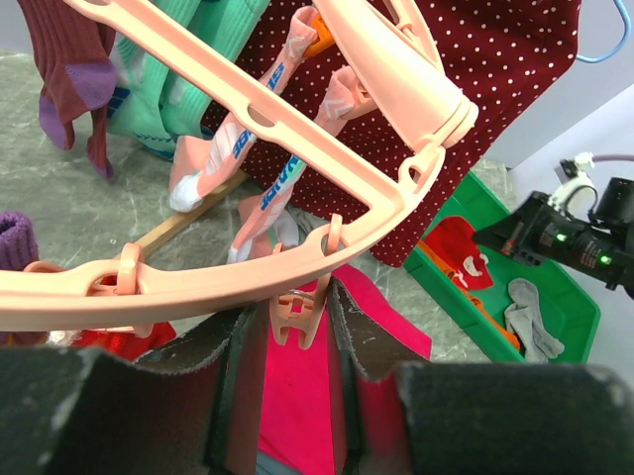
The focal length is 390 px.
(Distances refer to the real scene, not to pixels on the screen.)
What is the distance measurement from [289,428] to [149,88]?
383 mm

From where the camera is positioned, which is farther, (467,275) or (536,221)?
(467,275)

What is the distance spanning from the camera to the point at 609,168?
0.719 m

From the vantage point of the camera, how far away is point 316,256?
11.6cm

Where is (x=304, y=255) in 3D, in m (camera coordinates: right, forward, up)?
(-0.003, 0.115, -0.005)

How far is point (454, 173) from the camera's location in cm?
41.1

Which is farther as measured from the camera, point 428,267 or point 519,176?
point 519,176

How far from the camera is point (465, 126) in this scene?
0.167 metres

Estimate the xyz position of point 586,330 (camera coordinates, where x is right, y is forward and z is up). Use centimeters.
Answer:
(48.9, 69.0, -16.2)

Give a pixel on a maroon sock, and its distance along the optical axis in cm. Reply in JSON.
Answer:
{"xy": [69, 69], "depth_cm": 34.3}

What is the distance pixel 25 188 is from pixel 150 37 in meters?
0.444

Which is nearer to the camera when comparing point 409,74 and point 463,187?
point 409,74

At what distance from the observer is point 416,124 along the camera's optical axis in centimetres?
16.9

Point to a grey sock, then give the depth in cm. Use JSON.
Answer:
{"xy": [530, 319], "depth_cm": 68.0}

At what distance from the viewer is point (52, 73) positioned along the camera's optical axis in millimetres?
350

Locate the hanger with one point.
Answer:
(248, 267)

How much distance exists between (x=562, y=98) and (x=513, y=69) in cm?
53.2

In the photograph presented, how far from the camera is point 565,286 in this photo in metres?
0.723

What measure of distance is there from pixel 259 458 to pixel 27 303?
0.393 metres

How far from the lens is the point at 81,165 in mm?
498
